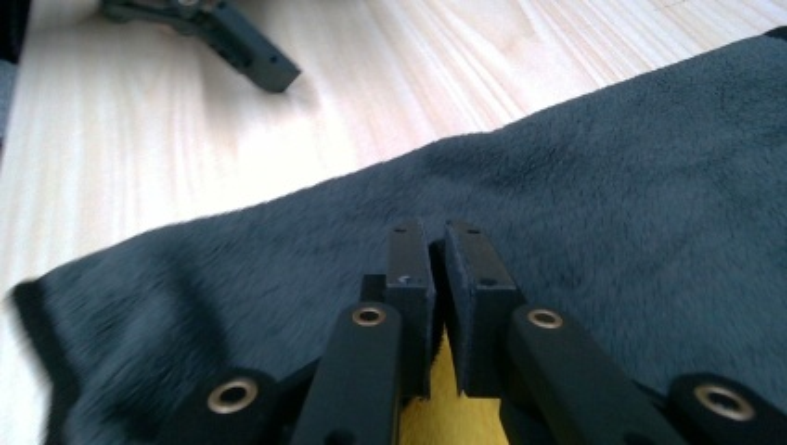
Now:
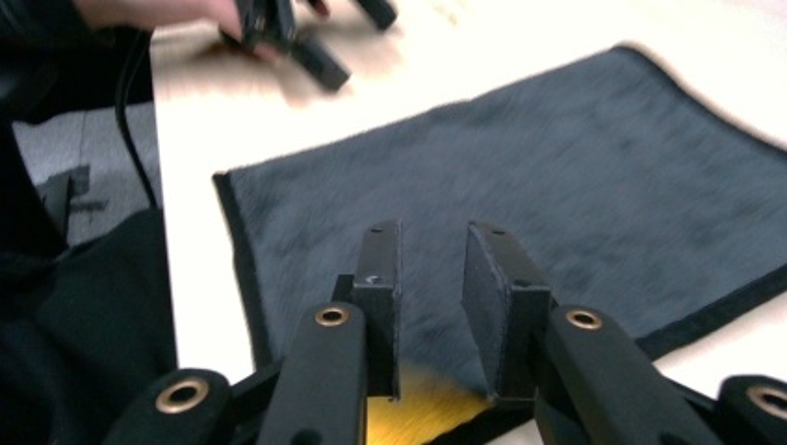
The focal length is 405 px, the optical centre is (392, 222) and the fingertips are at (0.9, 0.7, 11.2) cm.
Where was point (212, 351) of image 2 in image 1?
out of view
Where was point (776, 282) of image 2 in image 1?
out of view
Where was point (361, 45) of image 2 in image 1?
[334, 8]
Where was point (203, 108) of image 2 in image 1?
[85, 124]
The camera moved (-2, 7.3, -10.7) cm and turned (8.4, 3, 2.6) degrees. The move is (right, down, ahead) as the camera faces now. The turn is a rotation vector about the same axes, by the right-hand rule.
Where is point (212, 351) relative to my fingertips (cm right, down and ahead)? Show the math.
In image 1: out of view, so can't triangulate
Depth by eye ≈ 18.3 cm
Right of the camera = (x - centre x) × depth / focal length = (212 - 392) × 18.3 / 405 = -8.1 cm
Down from the camera = (y - centre y) × depth / focal length = (351 - 222) × 18.3 / 405 = 5.8 cm
Offset = (right, down, depth) - fingertips = (-8.1, 5.8, 18.3) - (0.9, 0.7, 11.2) = (-9.0, 5.1, 7.1) cm
Would closing now pinch that exact spot? no
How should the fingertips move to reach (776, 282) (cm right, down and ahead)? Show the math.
In image 1: out of view, so can't triangulate
Depth by eye ≈ 18.2 cm
Right of the camera ≈ 17.4 cm
Down from the camera ≈ 2.8 cm
Offset = (right, down, depth) - fingertips = (17.4, 2.8, 18.2) - (0.9, 0.7, 11.2) = (16.5, 2.1, 7.0) cm
Would closing now pinch that exact spot? no
